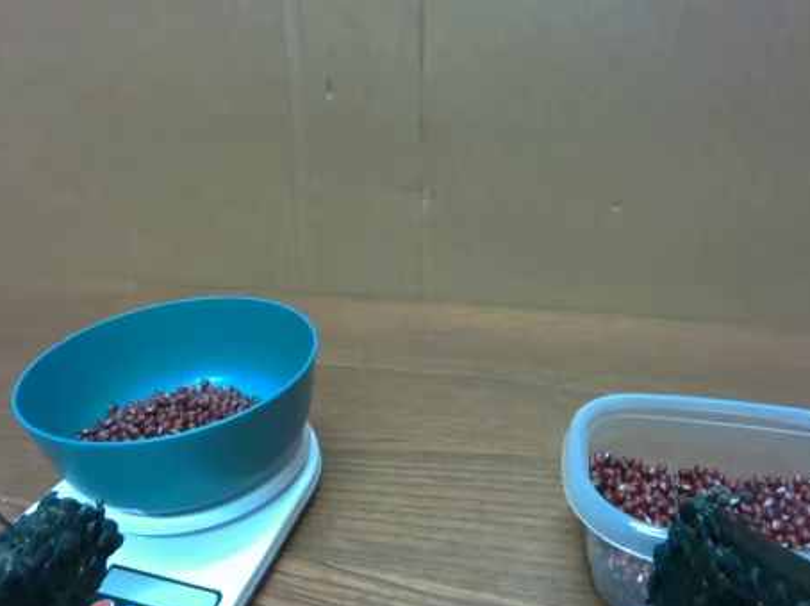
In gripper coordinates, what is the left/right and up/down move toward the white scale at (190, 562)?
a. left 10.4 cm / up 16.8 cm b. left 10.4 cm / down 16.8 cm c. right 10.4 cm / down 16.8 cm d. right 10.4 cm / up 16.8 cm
b
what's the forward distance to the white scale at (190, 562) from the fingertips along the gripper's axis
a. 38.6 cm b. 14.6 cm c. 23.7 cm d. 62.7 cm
b
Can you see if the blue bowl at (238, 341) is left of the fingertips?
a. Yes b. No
a
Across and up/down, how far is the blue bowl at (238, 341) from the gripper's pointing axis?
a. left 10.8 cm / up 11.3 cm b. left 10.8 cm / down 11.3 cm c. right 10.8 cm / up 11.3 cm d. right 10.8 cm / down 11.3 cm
b
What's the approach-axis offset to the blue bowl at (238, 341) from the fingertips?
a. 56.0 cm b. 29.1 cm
b
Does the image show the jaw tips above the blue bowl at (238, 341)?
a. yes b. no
b
